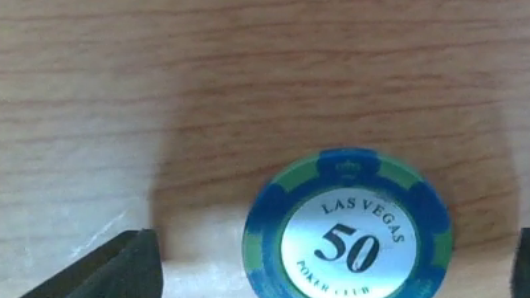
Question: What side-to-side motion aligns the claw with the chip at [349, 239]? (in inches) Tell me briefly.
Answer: Should be 0.1 inches right.

